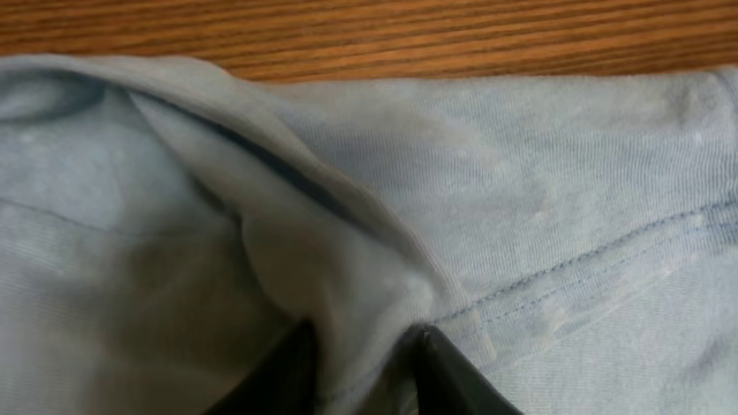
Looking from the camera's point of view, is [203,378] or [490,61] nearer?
[203,378]

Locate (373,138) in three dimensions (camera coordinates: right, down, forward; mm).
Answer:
(1, -18, 95)

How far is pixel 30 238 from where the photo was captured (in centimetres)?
9.1

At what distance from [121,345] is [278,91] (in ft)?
0.254

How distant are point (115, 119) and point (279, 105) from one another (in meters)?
0.042

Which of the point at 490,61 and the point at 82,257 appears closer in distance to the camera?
the point at 82,257

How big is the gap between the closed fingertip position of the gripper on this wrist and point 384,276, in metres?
0.018

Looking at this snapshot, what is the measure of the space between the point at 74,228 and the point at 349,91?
0.079 metres

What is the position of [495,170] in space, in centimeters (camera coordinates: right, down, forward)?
(3.3, -1.0, 9.8)

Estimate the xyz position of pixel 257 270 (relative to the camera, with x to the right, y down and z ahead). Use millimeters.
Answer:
(-29, 16, 95)

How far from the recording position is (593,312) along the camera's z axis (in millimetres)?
102

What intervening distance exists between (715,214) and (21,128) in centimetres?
18.6

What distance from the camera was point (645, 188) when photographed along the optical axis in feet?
0.338

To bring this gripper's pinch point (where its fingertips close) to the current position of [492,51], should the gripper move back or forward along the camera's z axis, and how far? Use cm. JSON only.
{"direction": "forward", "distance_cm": 2.0}

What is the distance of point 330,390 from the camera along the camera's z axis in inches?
3.46

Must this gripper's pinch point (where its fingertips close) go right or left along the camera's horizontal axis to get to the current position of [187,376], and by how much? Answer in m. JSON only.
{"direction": "left", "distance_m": 0.046}

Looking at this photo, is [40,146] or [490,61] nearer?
[40,146]

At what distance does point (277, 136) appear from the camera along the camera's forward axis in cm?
9.2

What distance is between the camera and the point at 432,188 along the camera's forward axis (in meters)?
0.096

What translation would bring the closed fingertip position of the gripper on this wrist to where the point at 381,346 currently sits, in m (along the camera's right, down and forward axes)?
(0.003, -0.001, -0.006)

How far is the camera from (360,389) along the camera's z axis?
89 millimetres

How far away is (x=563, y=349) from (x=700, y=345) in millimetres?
43

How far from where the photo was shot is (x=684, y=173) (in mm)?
103

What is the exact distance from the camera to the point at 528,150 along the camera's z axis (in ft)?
0.326

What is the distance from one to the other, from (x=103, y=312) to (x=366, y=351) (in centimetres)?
6.8
